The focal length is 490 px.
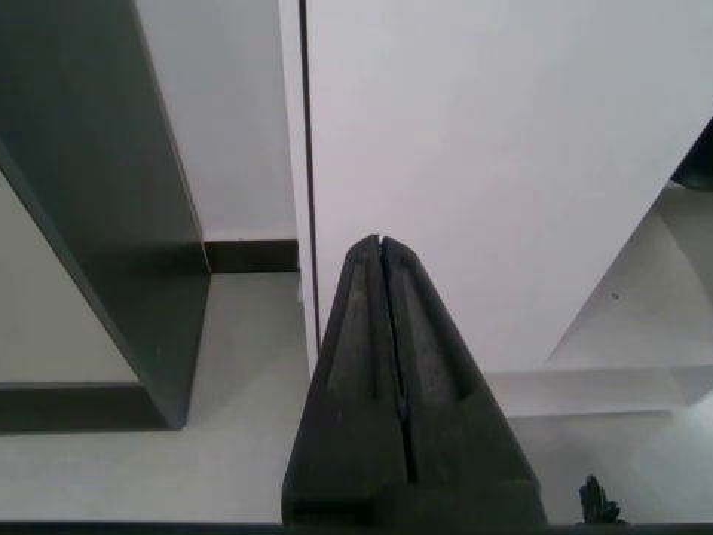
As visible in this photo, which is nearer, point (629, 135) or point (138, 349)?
point (629, 135)

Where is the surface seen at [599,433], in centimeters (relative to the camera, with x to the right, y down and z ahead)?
(28.2, 19.3, 57.1)

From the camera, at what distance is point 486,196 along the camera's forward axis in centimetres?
29.9

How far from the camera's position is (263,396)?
1.896ft

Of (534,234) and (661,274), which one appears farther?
(661,274)

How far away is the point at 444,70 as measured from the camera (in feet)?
0.77

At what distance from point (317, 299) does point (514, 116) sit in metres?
0.19

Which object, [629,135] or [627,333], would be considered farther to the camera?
[627,333]

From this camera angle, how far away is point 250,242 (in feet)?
2.16

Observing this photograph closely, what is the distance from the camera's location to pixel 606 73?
241 millimetres

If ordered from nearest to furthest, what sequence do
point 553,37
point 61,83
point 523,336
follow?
point 553,37
point 61,83
point 523,336

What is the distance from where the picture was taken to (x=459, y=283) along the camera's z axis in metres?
0.36

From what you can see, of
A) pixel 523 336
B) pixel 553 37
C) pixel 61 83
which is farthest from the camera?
pixel 523 336

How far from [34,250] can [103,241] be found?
0.06m

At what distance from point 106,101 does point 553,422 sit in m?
0.57

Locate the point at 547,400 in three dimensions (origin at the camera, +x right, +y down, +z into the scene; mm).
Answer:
(219, 153, 564)

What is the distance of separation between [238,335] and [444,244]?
385 mm

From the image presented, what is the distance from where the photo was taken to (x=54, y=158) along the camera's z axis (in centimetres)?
30.2

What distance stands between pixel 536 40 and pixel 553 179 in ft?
0.29

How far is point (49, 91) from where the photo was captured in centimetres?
29.8

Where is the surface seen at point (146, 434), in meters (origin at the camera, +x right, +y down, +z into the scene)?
(-0.240, 0.191, 0.543)

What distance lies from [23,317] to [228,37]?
301 millimetres

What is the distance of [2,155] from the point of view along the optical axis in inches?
10.07
